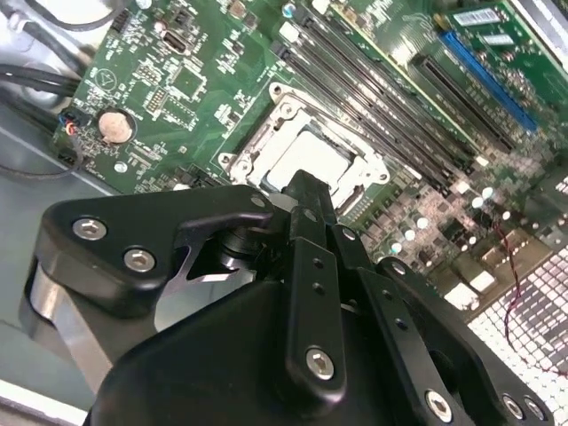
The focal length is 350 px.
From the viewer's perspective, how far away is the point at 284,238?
113 millimetres

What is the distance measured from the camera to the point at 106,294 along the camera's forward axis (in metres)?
0.066

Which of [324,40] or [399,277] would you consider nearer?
[399,277]

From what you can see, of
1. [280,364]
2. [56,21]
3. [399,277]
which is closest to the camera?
[280,364]

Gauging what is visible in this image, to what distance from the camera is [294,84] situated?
8.61 inches

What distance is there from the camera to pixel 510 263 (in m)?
0.260

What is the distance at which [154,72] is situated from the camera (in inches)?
8.34

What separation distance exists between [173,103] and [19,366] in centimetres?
16.0

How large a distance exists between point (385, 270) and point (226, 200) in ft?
0.186

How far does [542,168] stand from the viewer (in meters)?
0.251

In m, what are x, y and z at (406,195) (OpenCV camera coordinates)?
(0.088, -0.011, 0.249)

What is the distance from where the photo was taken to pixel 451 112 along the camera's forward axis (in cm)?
23.2

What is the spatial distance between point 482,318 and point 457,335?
0.193 metres

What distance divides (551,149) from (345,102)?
15.5 cm

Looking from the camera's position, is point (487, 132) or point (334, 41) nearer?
point (334, 41)

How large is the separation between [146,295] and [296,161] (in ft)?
0.573

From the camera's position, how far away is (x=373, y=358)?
0.079 meters

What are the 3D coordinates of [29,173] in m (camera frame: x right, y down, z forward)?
(-0.142, -0.021, 0.195)

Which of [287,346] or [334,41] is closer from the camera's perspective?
[287,346]

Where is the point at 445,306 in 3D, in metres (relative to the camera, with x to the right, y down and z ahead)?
(0.051, 0.030, 0.109)

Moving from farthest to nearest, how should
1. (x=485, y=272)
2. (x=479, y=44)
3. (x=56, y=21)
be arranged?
(x=485, y=272), (x=56, y=21), (x=479, y=44)

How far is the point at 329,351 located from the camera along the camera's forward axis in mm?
67

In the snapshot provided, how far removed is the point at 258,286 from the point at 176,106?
0.171 metres
